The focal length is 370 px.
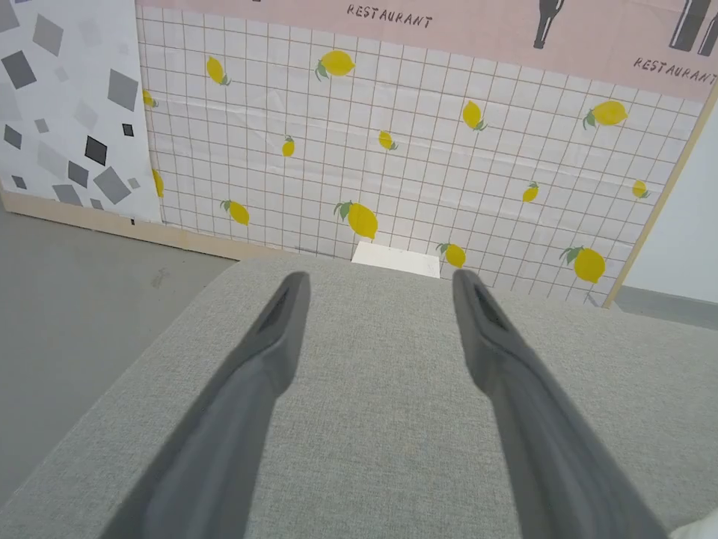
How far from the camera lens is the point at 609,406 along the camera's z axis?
0.946ft

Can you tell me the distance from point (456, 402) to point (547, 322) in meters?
0.171

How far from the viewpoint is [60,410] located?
600 mm

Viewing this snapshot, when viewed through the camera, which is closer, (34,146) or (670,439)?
(670,439)

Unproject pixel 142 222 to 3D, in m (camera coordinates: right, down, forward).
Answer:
(-0.595, -0.130, 1.008)

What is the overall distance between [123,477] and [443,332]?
25.8 cm

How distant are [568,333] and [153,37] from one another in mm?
951

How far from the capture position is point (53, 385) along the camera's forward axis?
0.636 m

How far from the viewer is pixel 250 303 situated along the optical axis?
36.2cm

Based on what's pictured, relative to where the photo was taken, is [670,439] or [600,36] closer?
[670,439]

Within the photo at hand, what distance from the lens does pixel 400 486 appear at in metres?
0.218

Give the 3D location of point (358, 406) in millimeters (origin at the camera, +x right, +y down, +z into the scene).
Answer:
(-1, 97, 263)

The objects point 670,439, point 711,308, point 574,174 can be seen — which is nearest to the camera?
point 670,439

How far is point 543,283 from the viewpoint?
35.71 inches

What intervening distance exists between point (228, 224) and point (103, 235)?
397mm

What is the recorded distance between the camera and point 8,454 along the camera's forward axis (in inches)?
20.82

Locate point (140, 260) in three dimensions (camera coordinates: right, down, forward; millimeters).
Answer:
(-580, -26, 976)

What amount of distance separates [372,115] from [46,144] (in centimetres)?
85.2

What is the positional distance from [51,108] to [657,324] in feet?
4.213

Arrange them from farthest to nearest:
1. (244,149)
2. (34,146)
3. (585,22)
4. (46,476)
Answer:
1. (34,146)
2. (244,149)
3. (585,22)
4. (46,476)

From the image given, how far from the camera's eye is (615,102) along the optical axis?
693 mm

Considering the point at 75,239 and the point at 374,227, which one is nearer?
the point at 374,227

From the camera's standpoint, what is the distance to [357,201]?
88.3 cm
